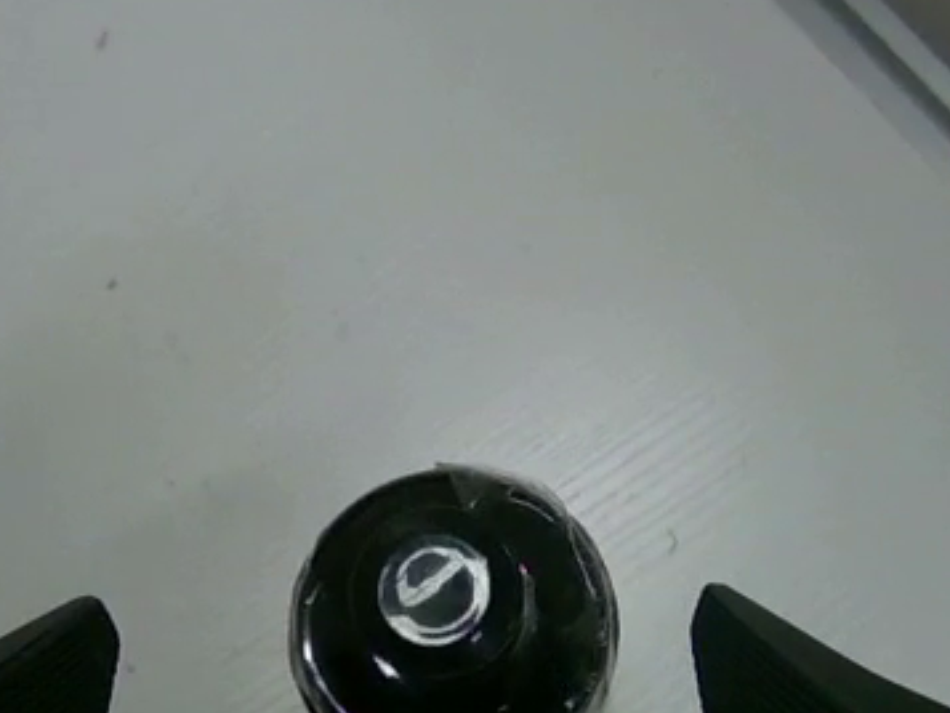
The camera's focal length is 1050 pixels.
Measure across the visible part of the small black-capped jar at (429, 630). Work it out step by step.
Actual size ≈ 5.6 cm
Edges: (291, 630), (616, 630)
Size in the image = 616 − 291 = 325 px
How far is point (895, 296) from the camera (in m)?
0.317
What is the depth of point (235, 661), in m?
0.292
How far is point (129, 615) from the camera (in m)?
0.297
